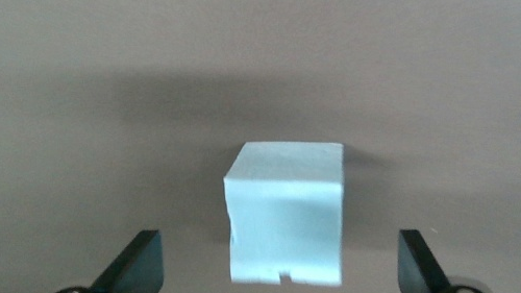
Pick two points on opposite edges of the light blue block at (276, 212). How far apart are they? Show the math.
Physical size ~ 5.4 cm
Endpoints: (228, 211), (341, 214)
Size in the image = sqrt((341 - 228)**2 + (214 - 211)**2) = 113 px
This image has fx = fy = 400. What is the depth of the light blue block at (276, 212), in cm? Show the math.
Distance = focal length * physical size / size in the image = 400 * 5.4 / 113 = 19.1 cm
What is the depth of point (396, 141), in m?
0.254
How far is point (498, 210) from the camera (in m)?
0.261
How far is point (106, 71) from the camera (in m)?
0.255
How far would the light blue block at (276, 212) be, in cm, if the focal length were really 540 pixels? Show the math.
Distance = focal length * physical size / size in the image = 540 * 5.4 / 113 = 25.8 cm
